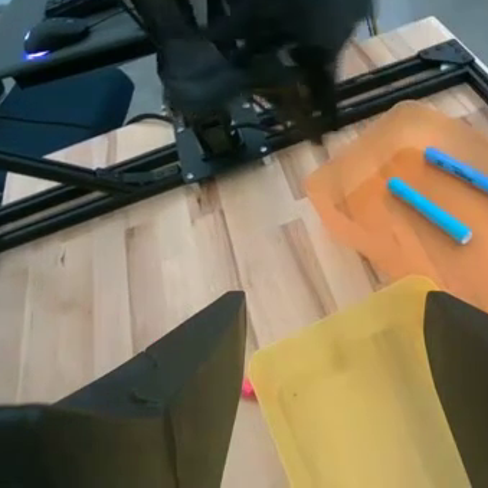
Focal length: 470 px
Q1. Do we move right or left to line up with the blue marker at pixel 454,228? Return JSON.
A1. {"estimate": "right"}

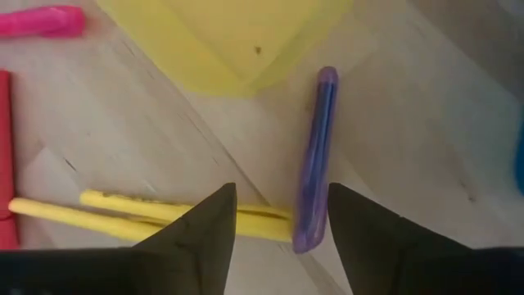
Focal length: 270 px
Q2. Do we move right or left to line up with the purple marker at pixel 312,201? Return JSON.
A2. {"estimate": "right"}

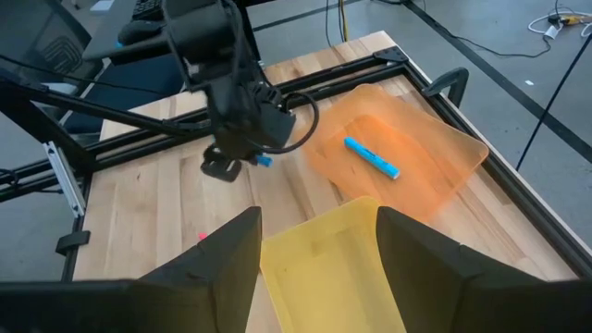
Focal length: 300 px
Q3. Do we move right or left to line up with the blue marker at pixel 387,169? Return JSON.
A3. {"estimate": "right"}

